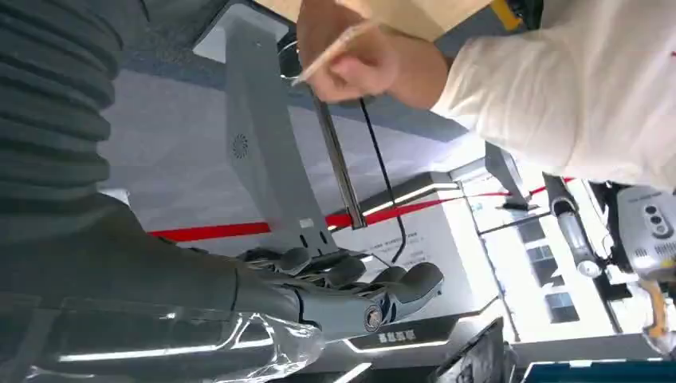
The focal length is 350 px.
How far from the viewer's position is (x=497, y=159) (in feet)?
10.84
